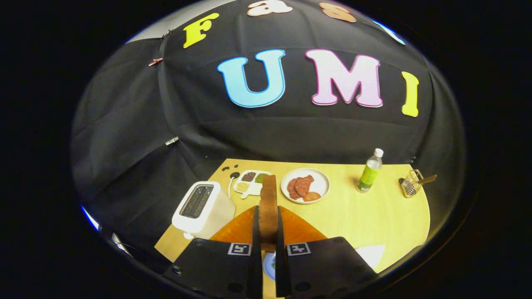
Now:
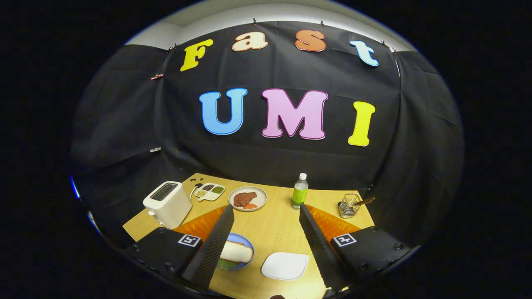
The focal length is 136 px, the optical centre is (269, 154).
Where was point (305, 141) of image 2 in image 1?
[362, 110]
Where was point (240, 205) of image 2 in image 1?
[300, 197]
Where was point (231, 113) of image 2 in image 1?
[267, 79]
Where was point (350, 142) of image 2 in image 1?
[403, 111]
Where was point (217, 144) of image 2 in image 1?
[252, 120]
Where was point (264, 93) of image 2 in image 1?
[308, 53]
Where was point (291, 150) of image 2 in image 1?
[348, 120]
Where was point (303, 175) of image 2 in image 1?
[379, 151]
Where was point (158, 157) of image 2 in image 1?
[177, 149]
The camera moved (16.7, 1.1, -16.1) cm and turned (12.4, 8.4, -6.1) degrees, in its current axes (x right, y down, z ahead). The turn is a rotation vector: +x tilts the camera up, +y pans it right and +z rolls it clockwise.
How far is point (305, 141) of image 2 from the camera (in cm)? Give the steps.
Match in image 1: (362, 110)
Lens distortion: too large to triangulate
Estimated depth: about 73.6 cm
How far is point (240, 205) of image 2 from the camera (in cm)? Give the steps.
Match in image 1: (300, 197)
Lens distortion: too large to triangulate
Estimated depth: about 61.8 cm
